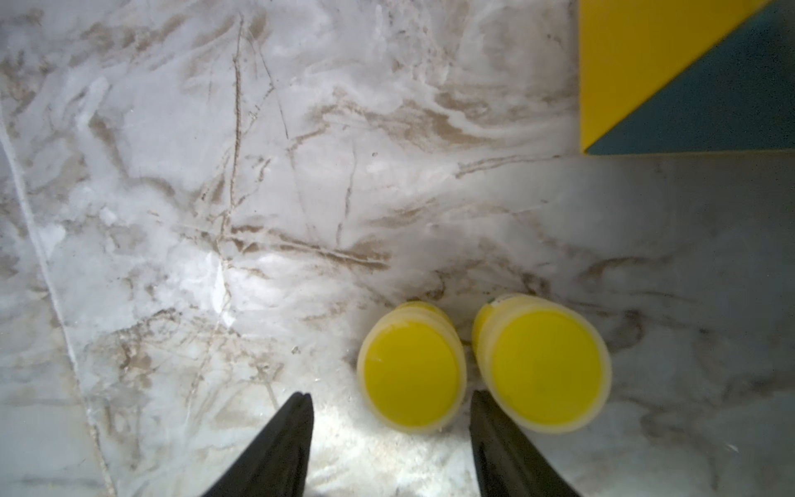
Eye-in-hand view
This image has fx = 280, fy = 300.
1. do i go right to grab the yellow can @ column 542, row 356? True or false?
true
2. In the image, to point at the yellow can @ column 542, row 356, up or down for the end effector? Answer in a sentence.
Shift up.
3. I'd like the distance from the camera to the yellow can @ column 542, row 356. Answer in a sentence.
That's 3.1 in.
